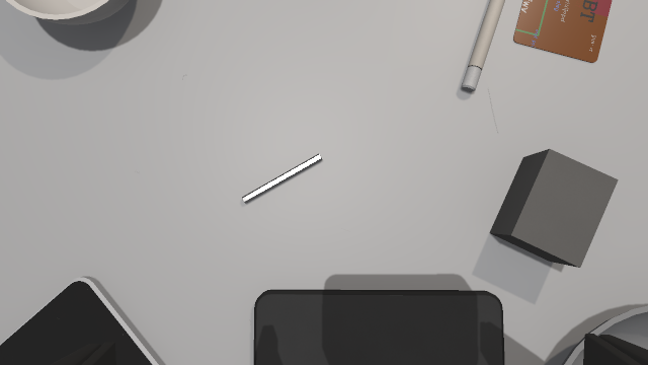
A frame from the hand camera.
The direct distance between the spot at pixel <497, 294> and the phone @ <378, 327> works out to 0.076 metres.
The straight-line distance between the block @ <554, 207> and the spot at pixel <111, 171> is 0.265 metres.
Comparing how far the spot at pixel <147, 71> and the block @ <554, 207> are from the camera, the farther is the spot at pixel <147, 71>.
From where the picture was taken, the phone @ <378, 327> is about 0.245 metres away.
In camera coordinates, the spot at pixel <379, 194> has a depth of 0.260 metres.
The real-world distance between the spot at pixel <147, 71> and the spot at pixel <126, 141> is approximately 0.048 metres.
